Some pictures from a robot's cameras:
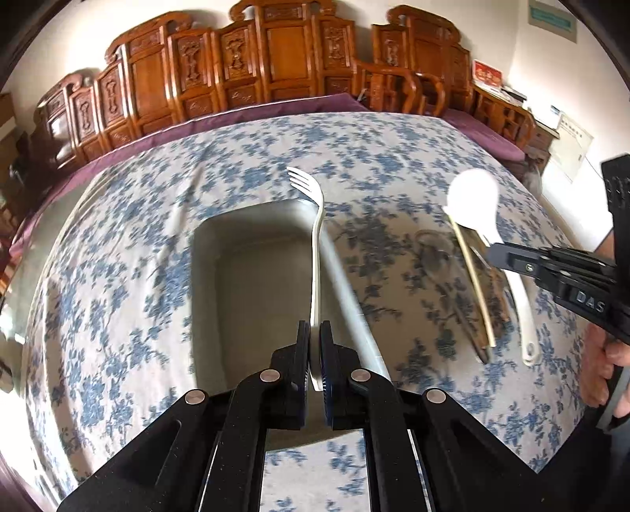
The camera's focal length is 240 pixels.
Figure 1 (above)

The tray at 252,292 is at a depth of 230 millimetres.
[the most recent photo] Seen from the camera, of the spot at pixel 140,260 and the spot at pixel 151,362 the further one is the spot at pixel 140,260.
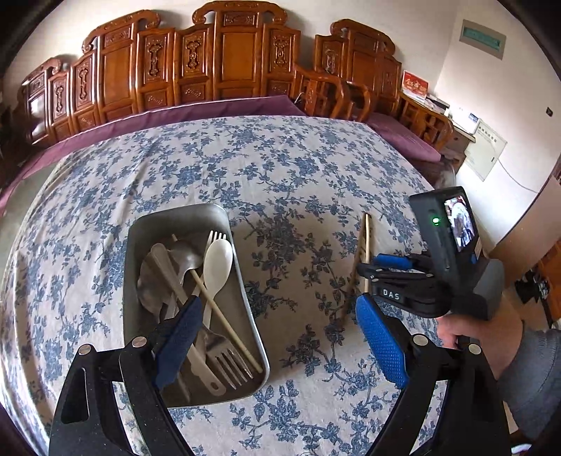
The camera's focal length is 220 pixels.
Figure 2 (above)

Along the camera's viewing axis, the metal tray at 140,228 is 216 millimetres out.
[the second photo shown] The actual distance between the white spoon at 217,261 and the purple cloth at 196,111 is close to 912 millimetres.
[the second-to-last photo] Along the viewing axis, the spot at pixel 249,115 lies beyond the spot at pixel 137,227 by 537 millimetres.
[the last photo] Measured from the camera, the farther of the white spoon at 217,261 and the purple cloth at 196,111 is the purple cloth.
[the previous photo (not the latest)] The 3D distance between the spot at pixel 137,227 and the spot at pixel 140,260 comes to 77 millimetres.
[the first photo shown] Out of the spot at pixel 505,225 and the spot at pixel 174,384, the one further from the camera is the spot at pixel 505,225.
